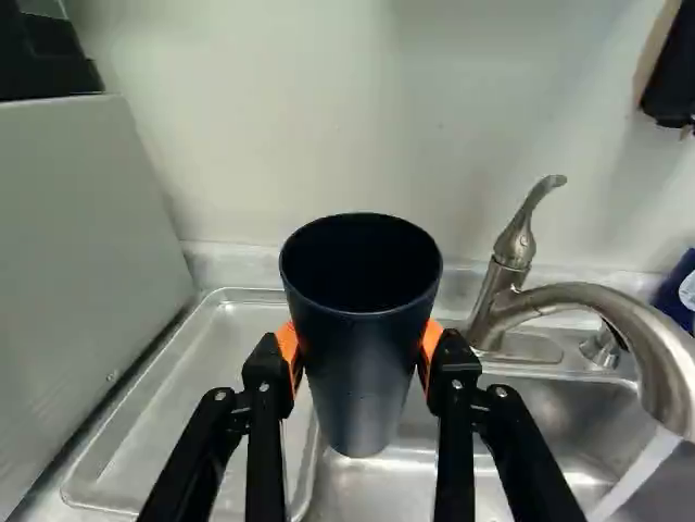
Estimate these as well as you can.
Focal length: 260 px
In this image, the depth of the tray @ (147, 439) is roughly 11.3 in.
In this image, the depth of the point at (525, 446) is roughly 3.8 in.
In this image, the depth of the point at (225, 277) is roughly 18.8 in.
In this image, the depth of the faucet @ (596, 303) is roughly 8.4 in.
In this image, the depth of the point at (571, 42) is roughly 11.5 in.
